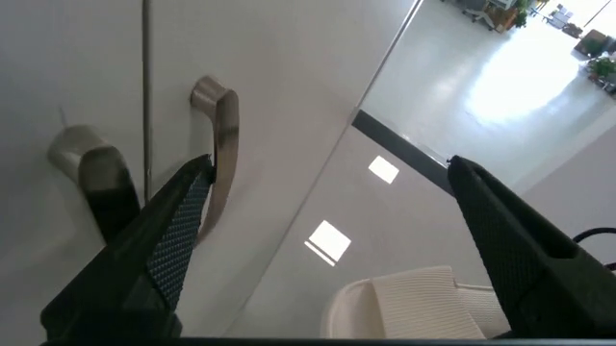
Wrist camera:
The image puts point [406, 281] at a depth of 0.273 metres.
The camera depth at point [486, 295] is 0.317 metres.
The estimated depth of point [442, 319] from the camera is 0.247 metres.
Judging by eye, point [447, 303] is 0.256 metres from the camera.
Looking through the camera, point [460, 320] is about 0.245 metres away.
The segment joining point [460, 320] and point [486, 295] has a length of 0.095 metres.
